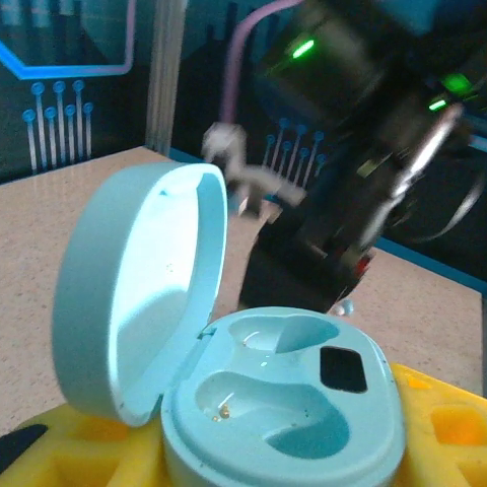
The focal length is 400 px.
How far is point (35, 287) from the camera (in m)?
0.42
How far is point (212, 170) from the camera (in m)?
0.08
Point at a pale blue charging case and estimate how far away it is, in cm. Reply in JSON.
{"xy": [271, 396], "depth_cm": 6.9}
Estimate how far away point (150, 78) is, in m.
0.79
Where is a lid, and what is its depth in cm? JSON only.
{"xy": [142, 268], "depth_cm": 7.2}
